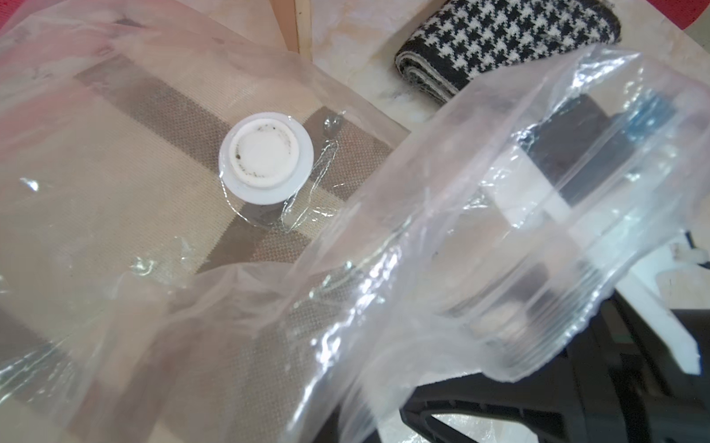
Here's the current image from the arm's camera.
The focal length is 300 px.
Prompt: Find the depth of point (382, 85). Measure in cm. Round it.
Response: 33 centimetres.

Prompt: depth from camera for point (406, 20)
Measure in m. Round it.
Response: 0.35 metres.

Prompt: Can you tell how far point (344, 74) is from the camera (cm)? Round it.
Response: 33 centimetres.

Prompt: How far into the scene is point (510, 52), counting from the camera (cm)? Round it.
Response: 31 centimetres.

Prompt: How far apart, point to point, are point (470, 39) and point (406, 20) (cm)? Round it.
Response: 9 centimetres.

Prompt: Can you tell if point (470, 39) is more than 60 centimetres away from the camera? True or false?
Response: False.

